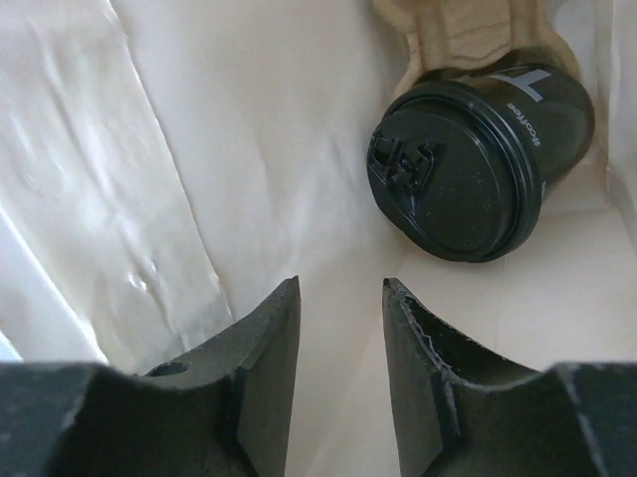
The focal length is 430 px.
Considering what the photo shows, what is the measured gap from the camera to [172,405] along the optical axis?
46 mm

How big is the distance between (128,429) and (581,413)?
38 millimetres

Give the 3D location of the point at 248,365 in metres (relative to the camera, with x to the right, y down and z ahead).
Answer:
(-0.012, 0.023, 0.077)

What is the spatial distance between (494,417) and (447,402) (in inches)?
0.44

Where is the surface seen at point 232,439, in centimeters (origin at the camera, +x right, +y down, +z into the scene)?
(-1.2, 2.8, 6.1)

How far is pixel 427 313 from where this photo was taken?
10.6 cm

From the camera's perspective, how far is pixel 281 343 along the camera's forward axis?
0.104 m

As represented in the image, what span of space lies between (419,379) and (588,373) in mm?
46

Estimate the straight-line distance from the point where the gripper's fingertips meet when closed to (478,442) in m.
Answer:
0.098

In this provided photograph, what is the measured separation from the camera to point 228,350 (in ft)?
0.287

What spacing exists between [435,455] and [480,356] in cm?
2.4

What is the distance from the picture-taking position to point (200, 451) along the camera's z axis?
0.057 m

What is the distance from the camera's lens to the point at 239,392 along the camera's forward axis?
0.213ft

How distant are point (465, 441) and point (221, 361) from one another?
0.046m

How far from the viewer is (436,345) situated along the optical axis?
86mm

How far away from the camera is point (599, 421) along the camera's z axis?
3.0 centimetres

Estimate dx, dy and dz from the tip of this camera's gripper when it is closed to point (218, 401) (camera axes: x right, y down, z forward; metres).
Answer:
(-0.021, 0.004, -0.094)

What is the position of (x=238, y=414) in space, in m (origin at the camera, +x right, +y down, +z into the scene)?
(-0.012, 0.026, 0.063)

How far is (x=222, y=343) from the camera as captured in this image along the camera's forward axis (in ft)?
0.290
